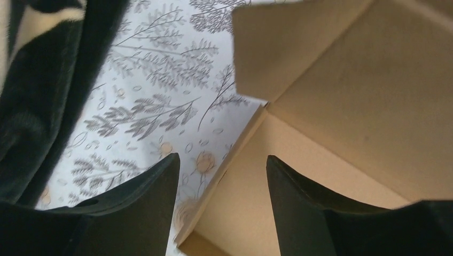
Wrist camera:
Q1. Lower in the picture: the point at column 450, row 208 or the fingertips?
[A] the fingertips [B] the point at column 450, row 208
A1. B

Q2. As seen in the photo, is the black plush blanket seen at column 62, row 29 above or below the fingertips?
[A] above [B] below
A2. A

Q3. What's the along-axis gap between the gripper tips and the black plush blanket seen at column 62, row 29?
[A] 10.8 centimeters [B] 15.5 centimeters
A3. A

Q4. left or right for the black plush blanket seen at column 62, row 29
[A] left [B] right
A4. A

